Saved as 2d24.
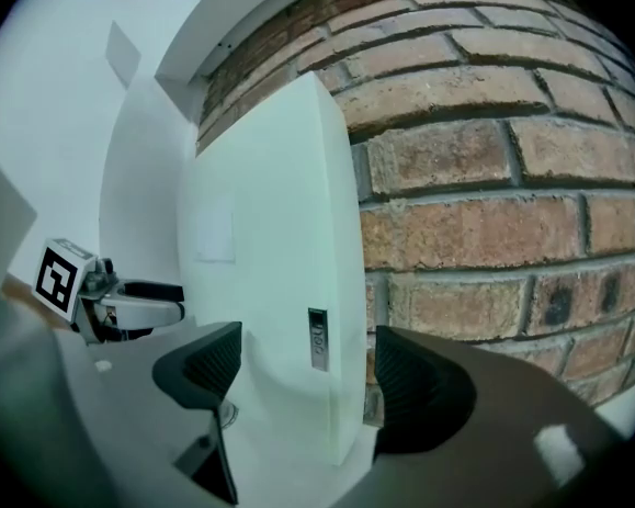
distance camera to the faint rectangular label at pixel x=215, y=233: 10.9 centimetres
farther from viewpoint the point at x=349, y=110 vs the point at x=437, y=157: the point at x=349, y=110
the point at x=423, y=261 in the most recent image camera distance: 11.0 centimetres
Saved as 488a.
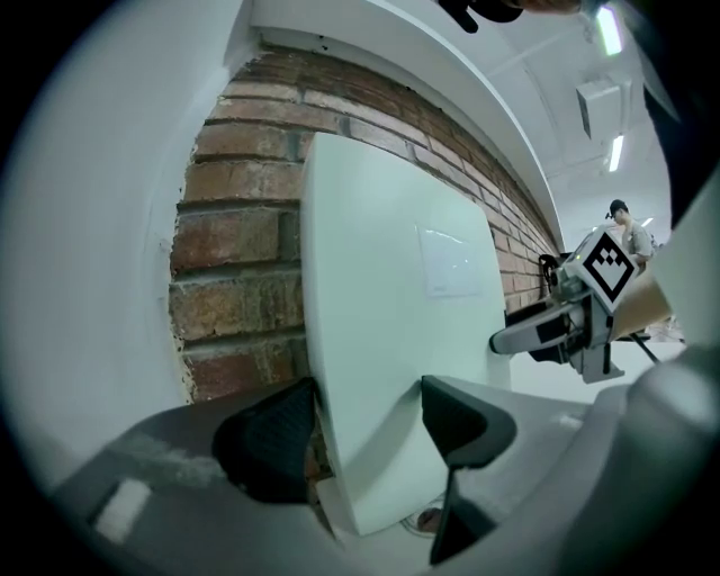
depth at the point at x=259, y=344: 12.6 centimetres
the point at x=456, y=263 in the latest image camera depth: 11.8 centimetres
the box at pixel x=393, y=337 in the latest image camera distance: 9.0 centimetres
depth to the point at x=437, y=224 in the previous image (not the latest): 10.3 centimetres
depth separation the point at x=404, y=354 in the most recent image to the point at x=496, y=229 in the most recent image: 26.7 centimetres
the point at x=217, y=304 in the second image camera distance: 11.3 centimetres
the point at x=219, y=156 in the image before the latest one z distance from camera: 10.4 centimetres
